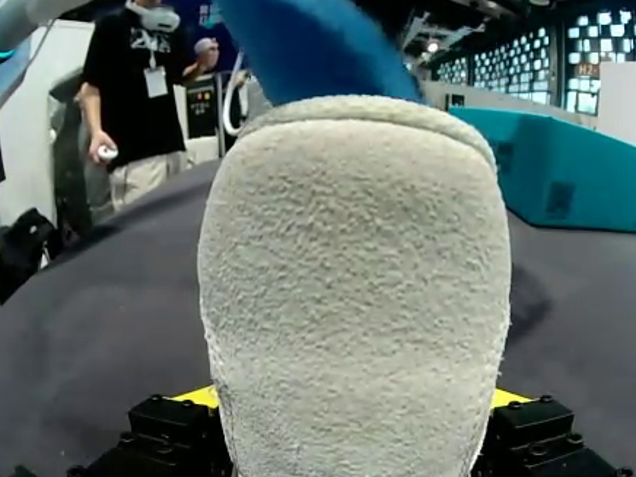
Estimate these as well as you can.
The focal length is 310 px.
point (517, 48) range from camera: 184.2 inches
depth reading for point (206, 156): 166.3 inches
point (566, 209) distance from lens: 11.8 inches
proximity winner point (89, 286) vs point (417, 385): point (417, 385)
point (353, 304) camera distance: 1.9 inches
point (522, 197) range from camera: 13.2 inches
